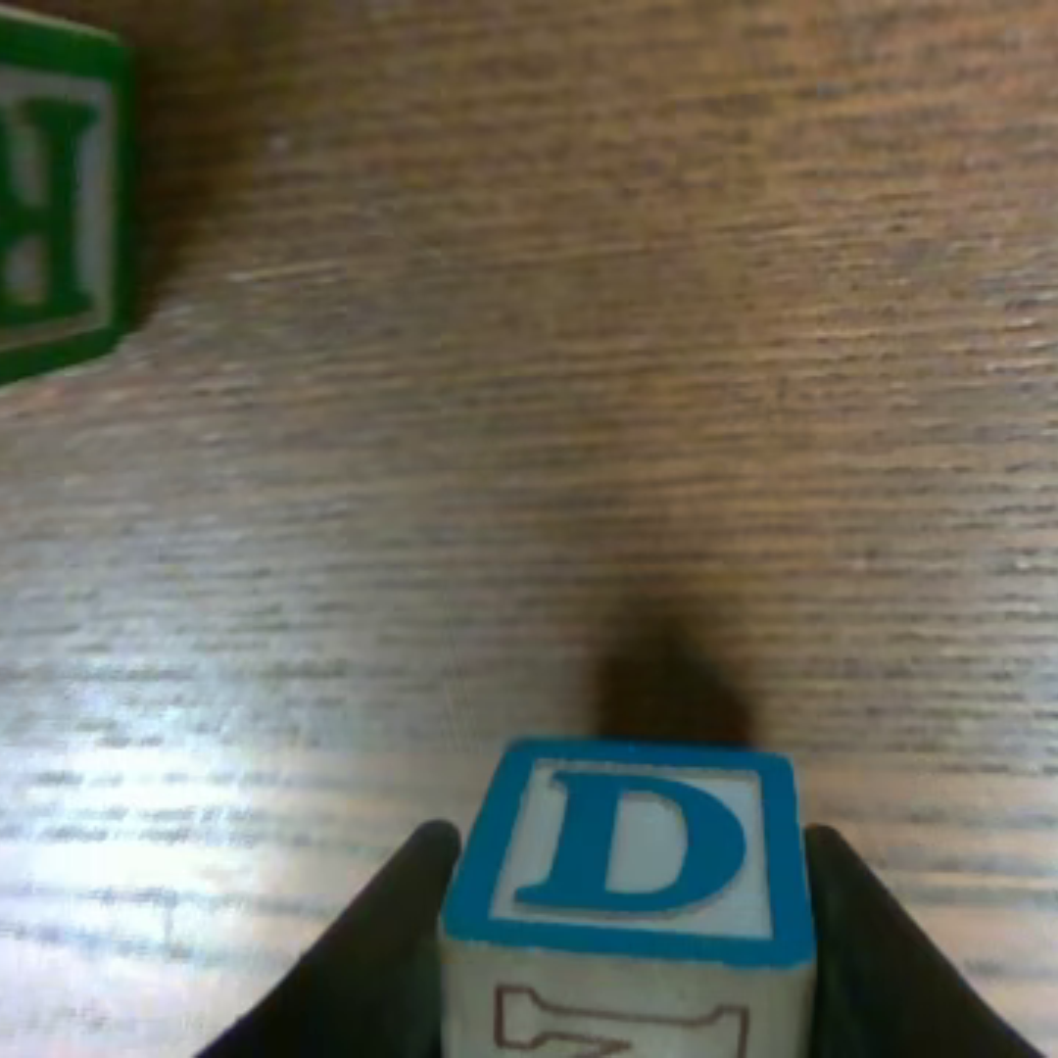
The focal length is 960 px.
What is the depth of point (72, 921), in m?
0.13
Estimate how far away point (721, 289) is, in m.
0.09
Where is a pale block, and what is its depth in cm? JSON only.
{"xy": [624, 924], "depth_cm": 7.1}
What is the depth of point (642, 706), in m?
0.11
